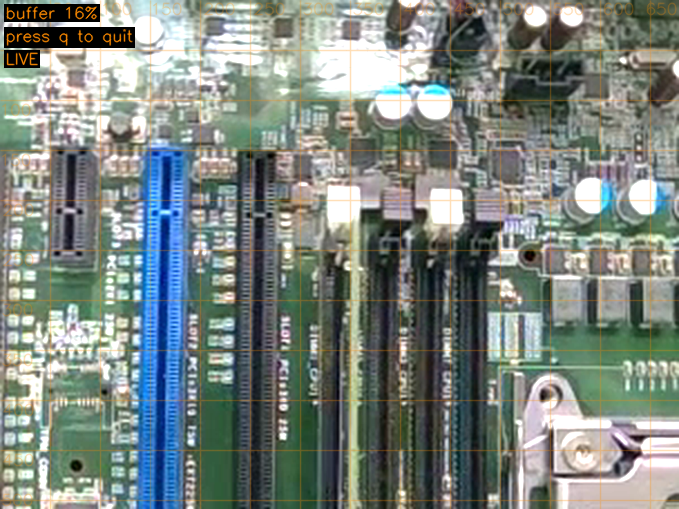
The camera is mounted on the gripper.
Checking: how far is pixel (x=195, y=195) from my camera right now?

I'd say 20.4 centimeters.

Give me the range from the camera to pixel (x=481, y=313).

Estimated at 20.3 centimeters.

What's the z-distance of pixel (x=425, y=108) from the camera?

Its depth is about 20.3 centimeters.

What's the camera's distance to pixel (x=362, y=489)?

Pixel (x=362, y=489) sits about 19.4 centimeters away.

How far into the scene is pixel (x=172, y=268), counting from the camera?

Pixel (x=172, y=268) sits about 19.7 centimeters away.

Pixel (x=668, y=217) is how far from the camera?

The camera is 21.2 centimeters from pixel (x=668, y=217).

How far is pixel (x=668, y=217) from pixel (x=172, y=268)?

About 11.7 centimeters, straight-line.

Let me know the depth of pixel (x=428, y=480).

Its depth is about 19.6 centimeters.

